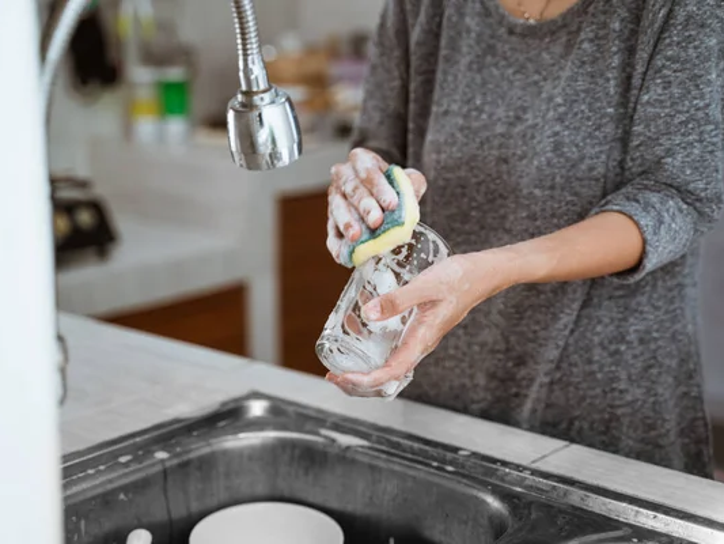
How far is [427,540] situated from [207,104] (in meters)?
2.70

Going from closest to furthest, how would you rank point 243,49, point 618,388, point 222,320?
1. point 243,49
2. point 618,388
3. point 222,320

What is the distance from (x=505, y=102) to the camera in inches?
49.4

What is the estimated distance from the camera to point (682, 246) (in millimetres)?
1087

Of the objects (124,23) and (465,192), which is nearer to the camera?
(465,192)

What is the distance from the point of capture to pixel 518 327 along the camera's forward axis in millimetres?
1267

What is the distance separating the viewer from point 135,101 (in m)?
3.20

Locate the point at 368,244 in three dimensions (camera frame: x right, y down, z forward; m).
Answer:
(0.01, -0.02, 0.86)

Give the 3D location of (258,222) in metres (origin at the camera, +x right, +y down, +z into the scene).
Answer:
(-0.28, -0.14, 2.88)

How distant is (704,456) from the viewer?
1290mm

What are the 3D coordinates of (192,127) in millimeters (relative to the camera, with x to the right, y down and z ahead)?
(-549, -468, 3408)

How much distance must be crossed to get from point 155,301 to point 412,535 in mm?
1684

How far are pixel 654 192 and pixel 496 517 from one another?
0.37 meters

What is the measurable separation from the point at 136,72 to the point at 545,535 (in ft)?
8.59

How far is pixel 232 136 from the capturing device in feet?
2.77

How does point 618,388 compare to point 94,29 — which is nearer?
point 618,388

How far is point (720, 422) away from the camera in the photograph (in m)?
2.81

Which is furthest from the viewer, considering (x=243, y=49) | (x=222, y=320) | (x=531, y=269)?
(x=222, y=320)

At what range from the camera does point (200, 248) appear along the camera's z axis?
2.75 m

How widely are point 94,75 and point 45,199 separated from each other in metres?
2.84

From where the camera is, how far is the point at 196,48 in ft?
11.4

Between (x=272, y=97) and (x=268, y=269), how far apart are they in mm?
2123

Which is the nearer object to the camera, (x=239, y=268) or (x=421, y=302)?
(x=421, y=302)
